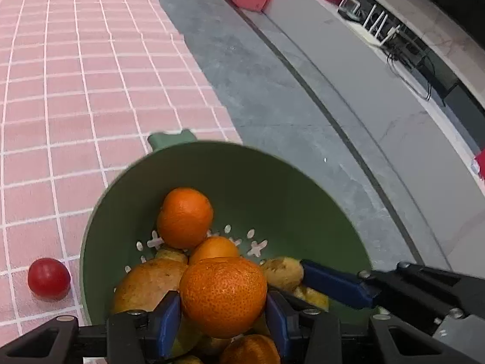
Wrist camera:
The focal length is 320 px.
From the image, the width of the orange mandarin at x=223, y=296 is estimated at 4 centimeters.
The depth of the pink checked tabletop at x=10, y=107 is 26 centimeters.
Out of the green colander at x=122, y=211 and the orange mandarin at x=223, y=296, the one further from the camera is the green colander.
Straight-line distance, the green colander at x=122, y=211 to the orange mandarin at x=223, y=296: 10 centimeters.
